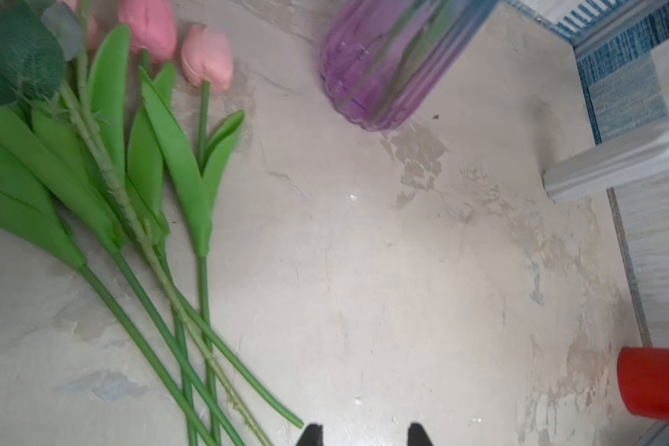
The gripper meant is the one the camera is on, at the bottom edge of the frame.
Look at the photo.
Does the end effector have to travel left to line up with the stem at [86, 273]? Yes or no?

Yes.

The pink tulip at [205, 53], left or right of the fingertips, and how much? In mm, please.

114 to the left

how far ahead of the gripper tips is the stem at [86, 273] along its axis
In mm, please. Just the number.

100

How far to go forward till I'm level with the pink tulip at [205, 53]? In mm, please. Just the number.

198

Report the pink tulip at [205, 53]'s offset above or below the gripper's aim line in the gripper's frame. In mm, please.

110 up

